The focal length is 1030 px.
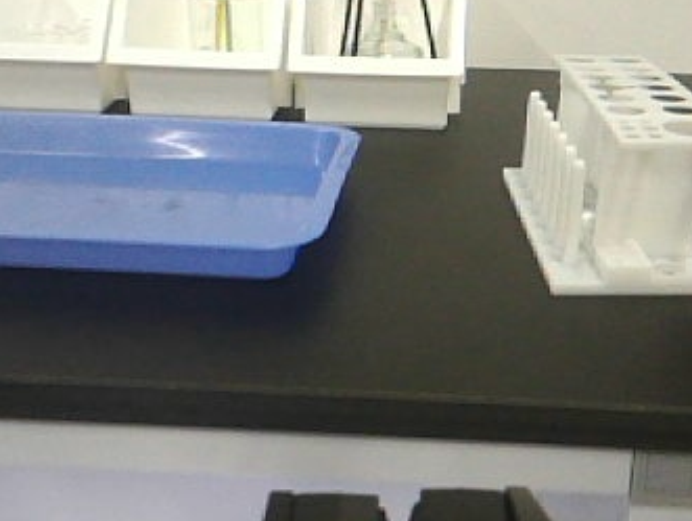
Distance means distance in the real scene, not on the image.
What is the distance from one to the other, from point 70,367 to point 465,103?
1.968ft

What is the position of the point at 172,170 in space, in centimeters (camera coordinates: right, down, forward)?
(-13.6, -7.0, 82.3)

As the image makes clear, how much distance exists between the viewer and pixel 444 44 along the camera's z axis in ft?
3.289

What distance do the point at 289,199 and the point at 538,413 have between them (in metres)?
0.324

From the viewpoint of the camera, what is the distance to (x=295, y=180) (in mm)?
806

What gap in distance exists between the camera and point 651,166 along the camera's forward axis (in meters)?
0.612

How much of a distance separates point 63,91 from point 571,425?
64.9 cm

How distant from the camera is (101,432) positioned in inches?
21.03

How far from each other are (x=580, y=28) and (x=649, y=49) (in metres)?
0.082

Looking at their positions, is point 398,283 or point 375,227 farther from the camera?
point 375,227

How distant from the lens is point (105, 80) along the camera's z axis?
97.6 cm

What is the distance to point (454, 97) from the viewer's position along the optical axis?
970 millimetres

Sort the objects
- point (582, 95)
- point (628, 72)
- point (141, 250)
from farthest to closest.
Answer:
1. point (628, 72)
2. point (582, 95)
3. point (141, 250)

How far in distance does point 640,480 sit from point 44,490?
667mm

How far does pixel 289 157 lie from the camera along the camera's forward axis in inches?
32.87

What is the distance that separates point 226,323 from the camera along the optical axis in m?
0.584

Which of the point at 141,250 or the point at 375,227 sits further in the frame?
the point at 375,227

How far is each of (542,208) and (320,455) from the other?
0.280 metres

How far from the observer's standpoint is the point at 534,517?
11.5 cm

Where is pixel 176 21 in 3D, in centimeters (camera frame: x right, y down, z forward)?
(-17.6, -24.9, 110.3)

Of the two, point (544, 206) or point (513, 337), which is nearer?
point (513, 337)

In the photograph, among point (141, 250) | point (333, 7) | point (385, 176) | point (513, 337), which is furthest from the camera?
point (333, 7)

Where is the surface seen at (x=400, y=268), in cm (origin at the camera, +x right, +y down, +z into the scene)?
(3.5, 0.6, 65.5)
